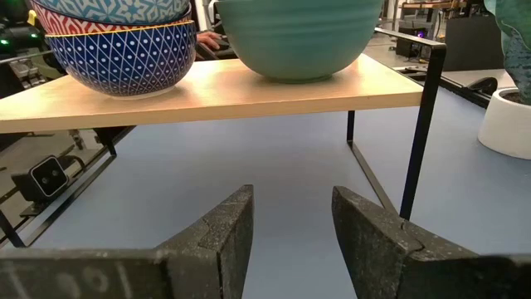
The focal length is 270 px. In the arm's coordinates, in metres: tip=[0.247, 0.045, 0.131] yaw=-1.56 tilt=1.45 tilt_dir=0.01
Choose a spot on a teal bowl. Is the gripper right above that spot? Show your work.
Teal bowl: pixel (299, 33)
Going straight down, the gripper lands: below the picture
Offset right in the picture ~ 0.021 m
Offset up in the picture ~ 0.146 m
Picture right, in the arm's axes = (cos(yaw), sin(yaw)) = (cos(-1.56), sin(-1.56)) = (0.011, -1.000)
Picture up, in the arm's axes = (-sin(yaw), cos(yaw)) = (1.000, 0.011)
Move = offset right * picture right + offset up * picture up = 0.021 * (0.011, -1.000) + 0.146 * (1.000, 0.011) = (0.146, -0.019) m
Target = tip + move = (0.247, 0.045) + (0.146, -0.019) = (0.393, 0.026) m
Length of the move = sqrt(0.146**2 + (-0.019)**2) = 0.147 m
Lined up (within 0.02 m)? 0.147 >= 0.02, so no
